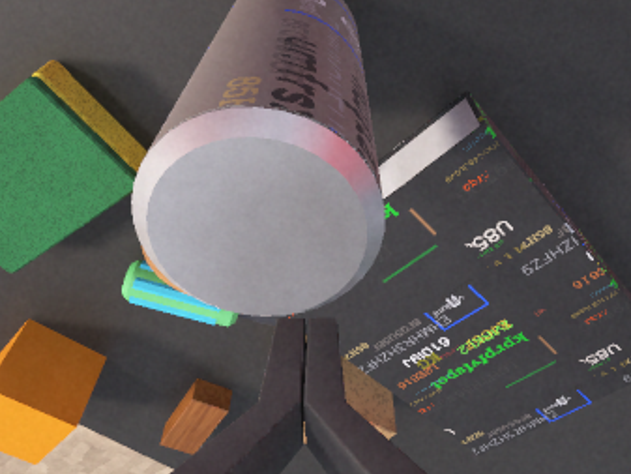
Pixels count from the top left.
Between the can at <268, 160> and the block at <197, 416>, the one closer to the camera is the can.
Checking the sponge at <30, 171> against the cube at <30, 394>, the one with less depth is the sponge.
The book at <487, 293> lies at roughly 0.25 m from the camera.
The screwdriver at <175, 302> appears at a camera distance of 0.28 m.
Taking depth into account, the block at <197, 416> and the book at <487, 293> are 0.20 m apart.
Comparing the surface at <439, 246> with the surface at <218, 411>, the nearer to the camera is the surface at <439, 246>.
